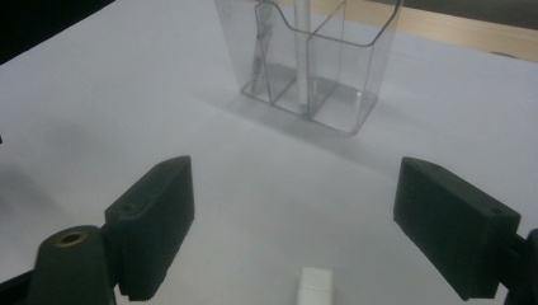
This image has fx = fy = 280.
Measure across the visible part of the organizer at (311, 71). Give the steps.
True size ≈ 13.1 cm
Edge pixels: (234, 67), (385, 67)
Apparent size = 385 - 234 = 151 px
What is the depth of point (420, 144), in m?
0.224
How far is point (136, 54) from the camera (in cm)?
35.7
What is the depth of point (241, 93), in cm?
28.8
